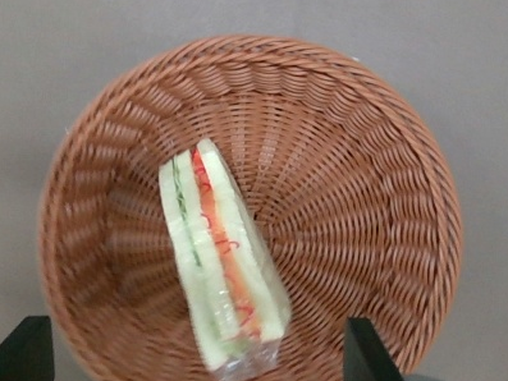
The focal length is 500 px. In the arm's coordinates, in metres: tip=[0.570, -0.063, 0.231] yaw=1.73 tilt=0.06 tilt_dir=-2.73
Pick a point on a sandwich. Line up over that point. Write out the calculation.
Sandwich: at (223, 266)
Spot straight below the gripper: (221, 225)
Gap right in the picture ≈ 0.002 m
Gap up in the picture ≈ -0.021 m
Picture right, in the arm's axes = (cos(yaw), sin(yaw)) = (cos(1.73), sin(1.73)) = (-0.159, 0.987)
Picture up, in the arm's axes = (-sin(yaw), cos(yaw)) = (-0.987, -0.159)
Move = gap right × picture right + gap up × picture up = 0.002 × (-0.159, 0.987) + (-0.021) × (-0.987, -0.159) = (0.020, 0.005) m
Goal = tip + move = (0.570, -0.063) + (0.020, 0.005) = (0.590, -0.058) m
Length of the move = √(0.020² + 0.005²) = 0.021 m
Lined up before the move (within 0.02 m)? 0.021 ≥ 0.02, so no
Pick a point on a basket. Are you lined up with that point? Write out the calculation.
Basket: at (389, 161)
Spot straight below the gripper: (221, 225)
Gap right in the picture ≈ 0.119 m
Gap up in the picture ≈ 0.034 m
Picture right, in the arm's axes = (cos(yaw), sin(yaw)) = (cos(1.73), sin(1.73)) = (-0.159, 0.987)
Picture up, in the arm's axes = (-sin(yaw), cos(yaw)) = (-0.987, -0.159)
Move = gap right × picture right + gap up × picture up = 0.119 × (-0.159, 0.987) + 0.034 × (-0.987, -0.159) = (-0.052, 0.112) m
Goal = tip + move = (0.570, -0.063) + (-0.052, 0.112) = (0.518, 0.049) m
Length of the move = √((-0.052)² + 0.112²) = 0.123 m
Lined up (within 0.02 m)? 0.123 ≥ 0.02, so no
